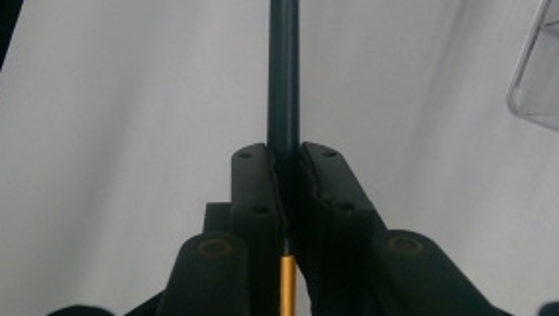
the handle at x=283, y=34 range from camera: 8.6 cm
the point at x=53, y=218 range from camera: 18.5 cm
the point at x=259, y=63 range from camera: 19.3 cm
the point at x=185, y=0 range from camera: 18.4 cm
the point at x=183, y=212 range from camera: 19.6 cm
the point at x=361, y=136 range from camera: 20.7 cm
